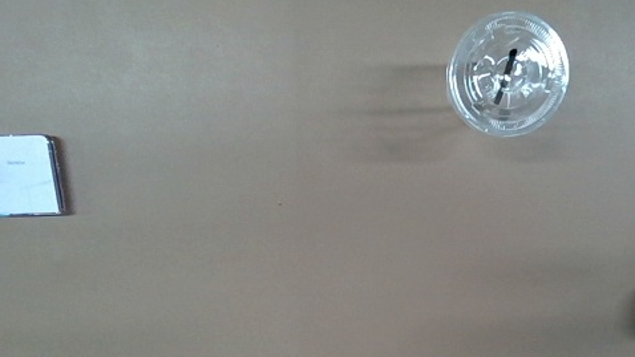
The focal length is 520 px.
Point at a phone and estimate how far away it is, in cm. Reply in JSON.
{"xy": [23, 175], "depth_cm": 54.6}
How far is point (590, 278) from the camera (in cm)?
60.0
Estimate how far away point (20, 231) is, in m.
0.576
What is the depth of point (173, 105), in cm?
55.1
